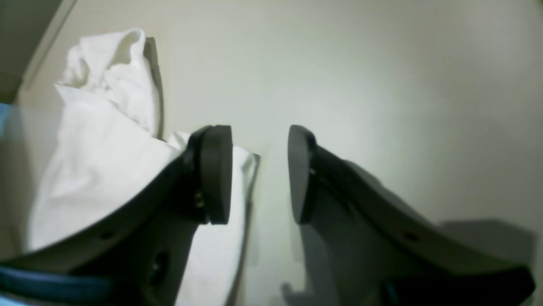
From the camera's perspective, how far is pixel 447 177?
0.149m

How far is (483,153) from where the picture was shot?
0.464 feet

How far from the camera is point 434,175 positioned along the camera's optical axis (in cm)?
15.2

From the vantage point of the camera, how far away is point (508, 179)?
0.443 feet

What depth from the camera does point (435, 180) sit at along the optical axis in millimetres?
152

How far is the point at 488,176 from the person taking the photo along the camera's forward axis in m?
0.140

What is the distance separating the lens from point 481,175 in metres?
0.141

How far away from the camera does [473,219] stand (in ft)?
0.461

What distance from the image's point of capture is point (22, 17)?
0.431 meters

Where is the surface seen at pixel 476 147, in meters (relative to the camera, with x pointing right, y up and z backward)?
(0.128, 0.004, -0.143)
